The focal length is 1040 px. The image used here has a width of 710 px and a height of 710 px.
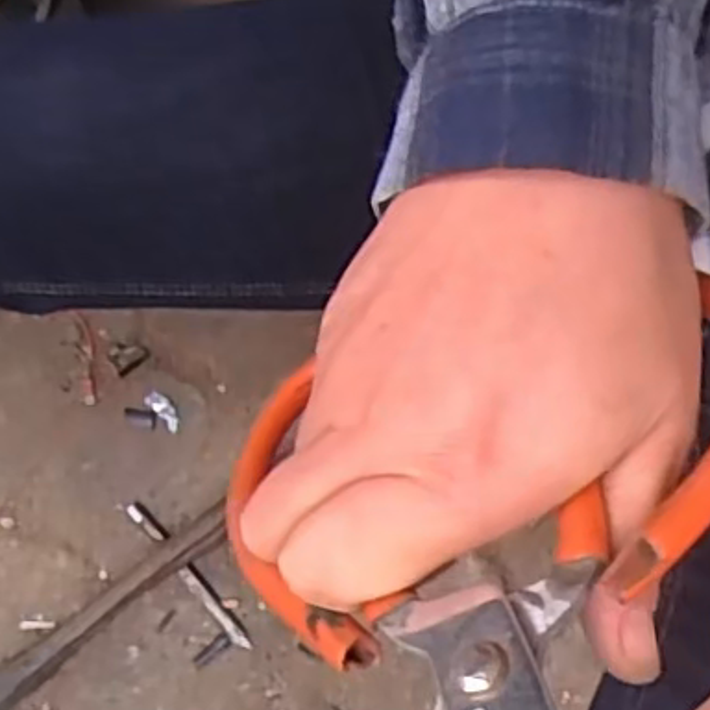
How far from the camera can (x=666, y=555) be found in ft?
0.68

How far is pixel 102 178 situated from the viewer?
428mm

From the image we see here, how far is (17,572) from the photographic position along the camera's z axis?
28.97 inches

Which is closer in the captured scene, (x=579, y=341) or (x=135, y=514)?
(x=579, y=341)

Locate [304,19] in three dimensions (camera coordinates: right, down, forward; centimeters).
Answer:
(-2.2, -14.4, 44.1)

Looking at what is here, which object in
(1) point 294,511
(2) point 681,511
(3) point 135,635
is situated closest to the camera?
(2) point 681,511

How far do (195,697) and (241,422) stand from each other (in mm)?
192

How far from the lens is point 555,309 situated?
0.22 metres

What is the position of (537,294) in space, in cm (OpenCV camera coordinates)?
(3.9, -1.3, 22.0)

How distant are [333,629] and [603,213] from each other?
4.26 inches

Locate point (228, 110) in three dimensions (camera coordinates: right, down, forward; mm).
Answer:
(-51, -99, 421)

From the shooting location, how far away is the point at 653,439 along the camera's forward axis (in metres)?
0.22

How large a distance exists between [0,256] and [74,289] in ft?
0.12

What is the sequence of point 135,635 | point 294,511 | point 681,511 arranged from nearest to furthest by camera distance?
point 681,511, point 294,511, point 135,635

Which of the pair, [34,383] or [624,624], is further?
[34,383]

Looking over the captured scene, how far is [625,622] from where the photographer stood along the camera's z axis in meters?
0.21

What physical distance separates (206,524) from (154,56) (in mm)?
378

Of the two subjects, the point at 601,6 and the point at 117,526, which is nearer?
the point at 601,6

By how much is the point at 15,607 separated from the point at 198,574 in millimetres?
126

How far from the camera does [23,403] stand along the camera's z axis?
0.76m

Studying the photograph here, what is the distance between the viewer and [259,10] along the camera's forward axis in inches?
17.69

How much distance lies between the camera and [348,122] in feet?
1.40
